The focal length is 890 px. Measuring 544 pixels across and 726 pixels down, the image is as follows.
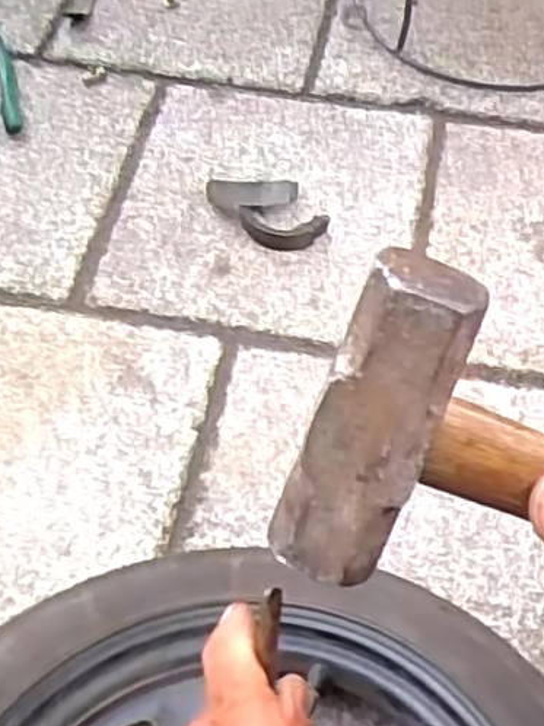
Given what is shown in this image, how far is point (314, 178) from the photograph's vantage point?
73.2cm

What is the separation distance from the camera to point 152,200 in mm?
727

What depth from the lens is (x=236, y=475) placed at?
615 millimetres

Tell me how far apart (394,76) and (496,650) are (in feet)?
1.666

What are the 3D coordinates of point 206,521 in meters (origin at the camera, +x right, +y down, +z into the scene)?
(-0.041, 0.101, 0.602)

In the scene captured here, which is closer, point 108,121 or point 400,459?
point 400,459

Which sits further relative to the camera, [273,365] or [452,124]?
[452,124]

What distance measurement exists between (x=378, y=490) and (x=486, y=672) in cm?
22.9

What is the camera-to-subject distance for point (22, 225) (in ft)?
2.354

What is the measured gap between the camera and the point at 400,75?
0.779 meters

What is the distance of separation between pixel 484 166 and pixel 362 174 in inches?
4.16

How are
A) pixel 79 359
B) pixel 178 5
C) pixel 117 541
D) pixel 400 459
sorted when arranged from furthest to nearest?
pixel 178 5, pixel 79 359, pixel 117 541, pixel 400 459

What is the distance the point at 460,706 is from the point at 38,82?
23.91 inches

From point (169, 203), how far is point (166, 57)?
16.4cm

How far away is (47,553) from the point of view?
59.4cm

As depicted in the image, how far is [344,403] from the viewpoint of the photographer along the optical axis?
0.275 metres

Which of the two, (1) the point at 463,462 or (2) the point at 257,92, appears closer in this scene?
(1) the point at 463,462

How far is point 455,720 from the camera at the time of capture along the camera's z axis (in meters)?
0.464

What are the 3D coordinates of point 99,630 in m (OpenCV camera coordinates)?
(-0.087, 0.135, 0.486)

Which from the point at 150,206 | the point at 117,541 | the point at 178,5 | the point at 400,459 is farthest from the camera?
the point at 178,5

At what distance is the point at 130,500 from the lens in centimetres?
60.9

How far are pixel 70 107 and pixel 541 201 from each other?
411 millimetres

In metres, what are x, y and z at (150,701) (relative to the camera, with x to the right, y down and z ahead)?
(-0.060, 0.172, 0.490)
